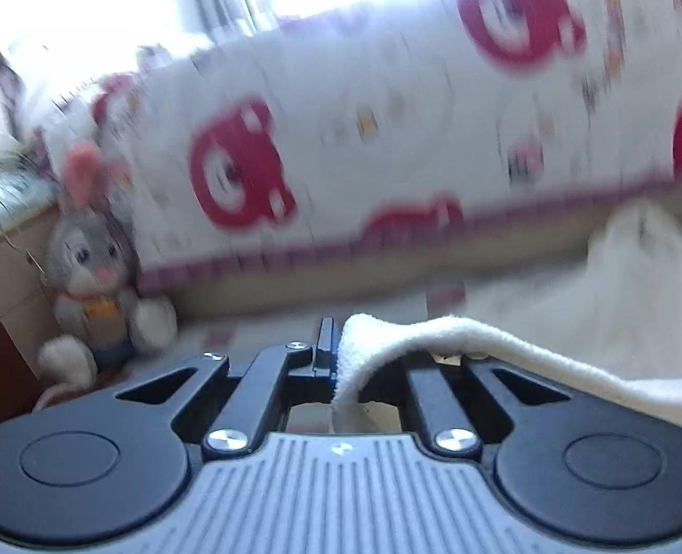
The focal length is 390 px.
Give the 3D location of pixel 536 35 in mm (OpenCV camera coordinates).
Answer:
(338, -400, 508)

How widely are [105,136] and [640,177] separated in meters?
1.109

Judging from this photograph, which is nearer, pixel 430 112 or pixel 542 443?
pixel 542 443

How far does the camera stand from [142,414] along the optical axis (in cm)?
6.6

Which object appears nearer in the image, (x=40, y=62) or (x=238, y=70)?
(x=238, y=70)

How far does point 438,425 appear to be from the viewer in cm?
6.8

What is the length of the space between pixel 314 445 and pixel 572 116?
70.4 cm

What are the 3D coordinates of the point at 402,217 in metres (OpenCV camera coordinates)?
(0.109, -0.104, 0.674)

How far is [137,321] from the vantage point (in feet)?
2.300

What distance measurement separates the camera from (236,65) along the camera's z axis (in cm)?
62.1

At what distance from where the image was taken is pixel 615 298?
1.252ft

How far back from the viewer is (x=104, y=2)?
1152 millimetres

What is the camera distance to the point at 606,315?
377 mm

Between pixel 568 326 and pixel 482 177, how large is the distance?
0.332 metres

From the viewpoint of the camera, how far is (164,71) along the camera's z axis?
65.8 cm

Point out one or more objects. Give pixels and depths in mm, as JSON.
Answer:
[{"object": "grey plush rabbit", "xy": [95, 274], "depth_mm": 661}, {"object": "bed", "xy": [251, 327], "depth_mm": 768}, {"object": "bear-print cover", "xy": [387, 133], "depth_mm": 618}]

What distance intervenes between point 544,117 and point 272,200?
509 millimetres

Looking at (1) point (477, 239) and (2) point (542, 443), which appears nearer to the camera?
(2) point (542, 443)
